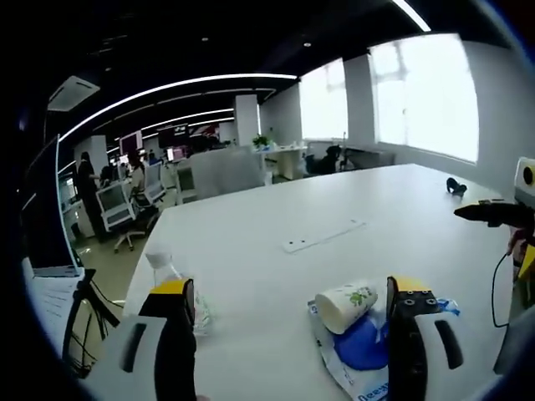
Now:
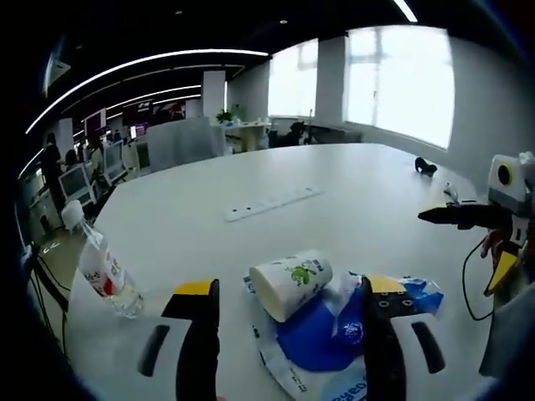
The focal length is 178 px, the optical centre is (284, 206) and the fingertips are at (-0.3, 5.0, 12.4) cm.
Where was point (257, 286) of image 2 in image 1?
[322, 307]
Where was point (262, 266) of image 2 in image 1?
[327, 292]
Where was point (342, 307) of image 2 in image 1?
[383, 322]
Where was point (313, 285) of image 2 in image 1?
[364, 305]
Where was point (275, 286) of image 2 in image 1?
[339, 306]
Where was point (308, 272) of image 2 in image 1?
[362, 297]
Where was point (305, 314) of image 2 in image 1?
[355, 328]
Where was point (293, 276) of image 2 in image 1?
[351, 299]
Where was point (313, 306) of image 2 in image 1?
[361, 321]
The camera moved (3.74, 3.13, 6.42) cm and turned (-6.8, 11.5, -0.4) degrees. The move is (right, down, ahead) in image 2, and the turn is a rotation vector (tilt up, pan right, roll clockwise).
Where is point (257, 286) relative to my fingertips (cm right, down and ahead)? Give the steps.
Match in image 1: (322, 307)
Lens distortion: too large to triangulate
Depth ≈ 18.4 cm
Right of the camera ≈ -3.0 cm
Down from the camera ≈ 9.0 cm
Offset = (right, down, depth) - fingertips = (-3.0, 9.0, 18.4) - (-0.3, 5.0, 12.4) = (-2.7, 4.0, 6.0) cm
If I closed now, would that point be between the fingertips? no
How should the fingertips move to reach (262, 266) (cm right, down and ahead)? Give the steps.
Match in image 1: (327, 292)
Lens distortion: too large to triangulate
Depth ≈ 18.0 cm
Right of the camera ≈ -2.3 cm
Down from the camera ≈ 6.4 cm
Offset = (right, down, depth) - fingertips = (-2.3, 6.4, 18.0) - (-0.3, 5.0, 12.4) = (-2.0, 1.4, 5.6) cm
If I closed now, would that point be between the fingertips? no
